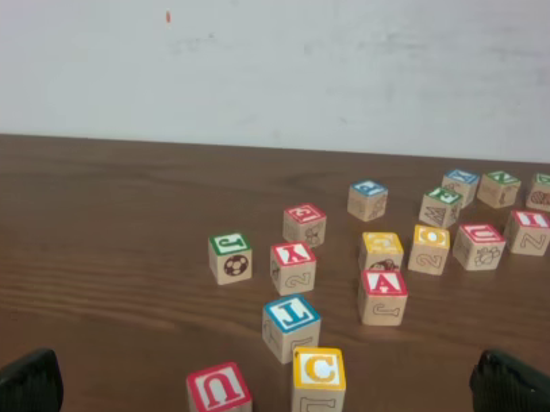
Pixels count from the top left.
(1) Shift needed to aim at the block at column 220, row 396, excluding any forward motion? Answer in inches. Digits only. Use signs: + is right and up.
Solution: [-1, -5]
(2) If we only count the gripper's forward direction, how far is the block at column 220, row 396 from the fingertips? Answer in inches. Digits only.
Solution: 4
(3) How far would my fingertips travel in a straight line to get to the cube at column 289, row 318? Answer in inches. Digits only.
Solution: 8
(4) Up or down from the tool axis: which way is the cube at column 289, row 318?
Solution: down
